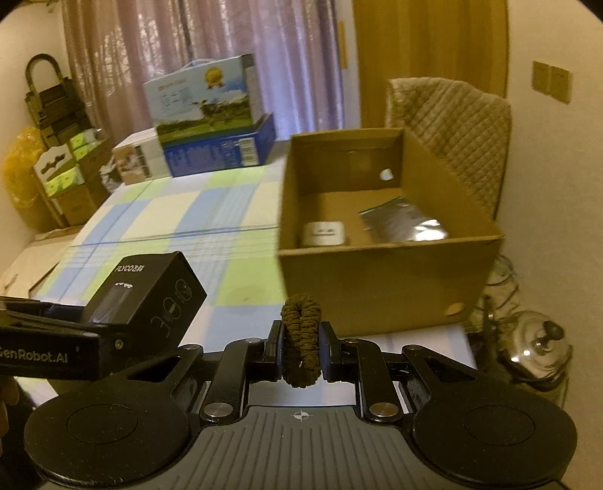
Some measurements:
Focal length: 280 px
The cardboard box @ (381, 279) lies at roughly 23.6 cm from the camera.
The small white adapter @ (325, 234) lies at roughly 39.0 cm from the camera.
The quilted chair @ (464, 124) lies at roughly 65.1 cm from the camera.
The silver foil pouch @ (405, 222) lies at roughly 35.3 cm from the camera.
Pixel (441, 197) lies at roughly 34.0 cm from the camera.
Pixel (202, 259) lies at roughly 43.6 cm from the camera.
